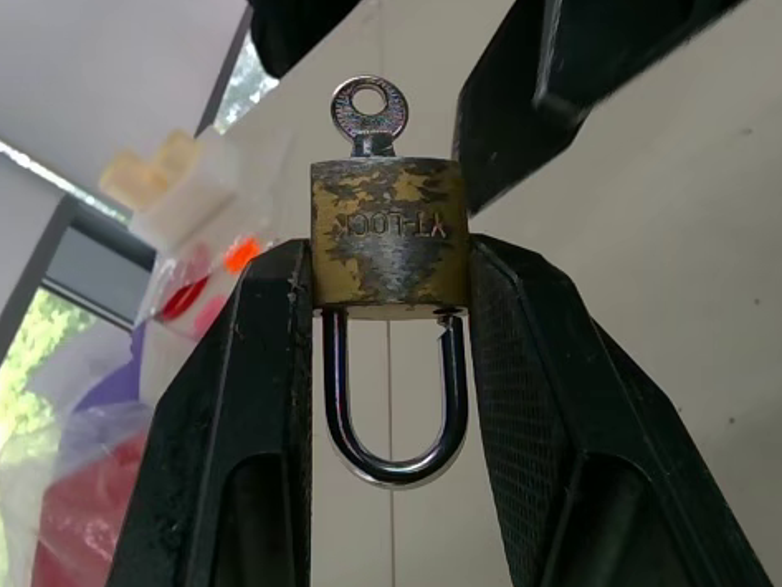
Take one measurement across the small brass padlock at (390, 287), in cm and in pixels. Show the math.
Real size ≈ 6.5 cm
Opposite edges: (390, 83), (390, 486)
Apparent size = 486 - 83 = 403 px
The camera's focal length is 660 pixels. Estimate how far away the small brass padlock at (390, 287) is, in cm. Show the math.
Depth = focal length × real size / apparent size = 660 × 6.5 / 403 = 10.6 cm
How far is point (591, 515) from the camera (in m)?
0.060
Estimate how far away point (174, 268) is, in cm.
63.3
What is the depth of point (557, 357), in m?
0.066
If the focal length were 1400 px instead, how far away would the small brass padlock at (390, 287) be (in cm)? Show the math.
Depth = focal length × real size / apparent size = 1400 × 6.5 / 403 = 22.6 cm
